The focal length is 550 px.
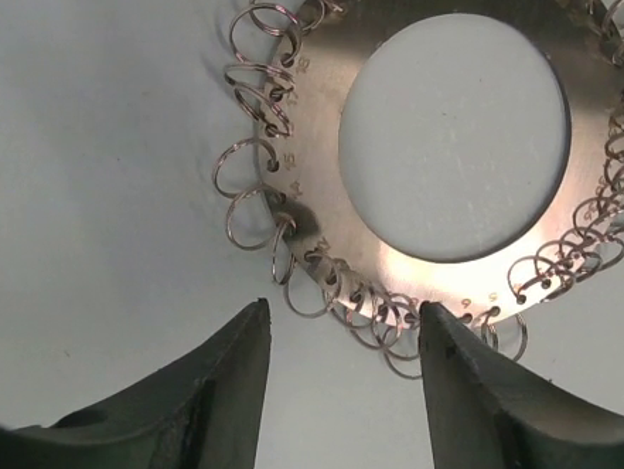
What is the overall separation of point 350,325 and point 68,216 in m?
0.103

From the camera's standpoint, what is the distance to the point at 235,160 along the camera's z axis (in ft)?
0.613

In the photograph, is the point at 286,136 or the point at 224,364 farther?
the point at 286,136

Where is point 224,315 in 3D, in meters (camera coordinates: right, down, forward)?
(-0.031, 0.029, 0.198)

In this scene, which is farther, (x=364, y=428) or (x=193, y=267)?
(x=364, y=428)

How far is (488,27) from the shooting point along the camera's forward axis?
0.187m

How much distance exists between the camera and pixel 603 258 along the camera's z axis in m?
0.212

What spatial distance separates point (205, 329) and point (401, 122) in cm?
10.0

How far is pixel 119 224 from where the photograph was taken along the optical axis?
0.186m

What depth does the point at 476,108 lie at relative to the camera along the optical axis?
7.61 inches

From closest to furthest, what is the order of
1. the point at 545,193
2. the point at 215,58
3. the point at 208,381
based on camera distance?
the point at 208,381 < the point at 215,58 < the point at 545,193

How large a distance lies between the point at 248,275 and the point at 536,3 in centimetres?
13.7

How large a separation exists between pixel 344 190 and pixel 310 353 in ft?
0.203

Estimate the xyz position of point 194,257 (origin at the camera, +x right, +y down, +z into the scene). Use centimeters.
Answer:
(-4.0, 0.8, 19.2)

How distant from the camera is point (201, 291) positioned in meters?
0.195

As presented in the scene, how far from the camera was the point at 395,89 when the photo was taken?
0.617 feet

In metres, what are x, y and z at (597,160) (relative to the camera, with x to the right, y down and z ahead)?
(0.108, -0.028, 0.203)

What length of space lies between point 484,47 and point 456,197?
5.3cm

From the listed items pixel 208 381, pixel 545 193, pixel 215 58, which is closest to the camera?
pixel 208 381

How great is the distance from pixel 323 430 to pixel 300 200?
91 mm

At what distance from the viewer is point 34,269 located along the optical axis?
186mm

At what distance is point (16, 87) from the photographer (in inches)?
6.84
